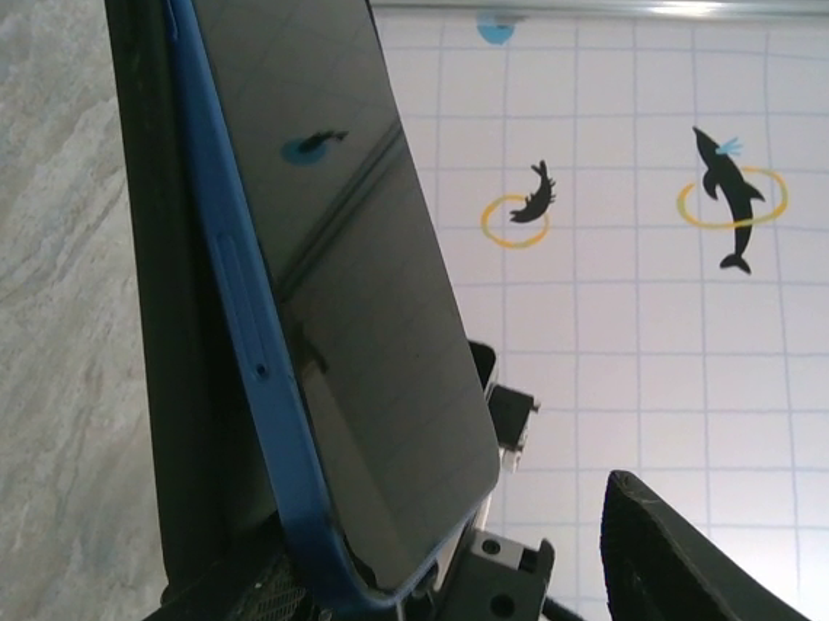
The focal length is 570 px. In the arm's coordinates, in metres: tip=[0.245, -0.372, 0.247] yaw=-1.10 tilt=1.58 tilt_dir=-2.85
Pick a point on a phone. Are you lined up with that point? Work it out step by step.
Phone: at (373, 421)
Spot straight below the gripper: left of the image
Gap right in the image ≈ 0.014 m
Gap up in the image ≈ -0.006 m
Image right, in the arm's axes = (cos(yaw), sin(yaw)) = (cos(-1.10), sin(-1.10)) = (0.454, -0.891)
Image up, in the arm's axes = (-sin(yaw), cos(yaw)) = (0.891, 0.454)
Move = gap right · image right + gap up · image up = 0.014 · (0.454, -0.891) + (-0.006) · (0.891, 0.454) = (0.001, -0.015) m
New position = tip + move = (0.245, -0.372) + (0.001, -0.015) = (0.246, -0.387) m
Distance to move = √(0.001² + (-0.015)²) = 0.015 m
Lined up (within 0.02 m)? 0.015 < 0.02, so yes
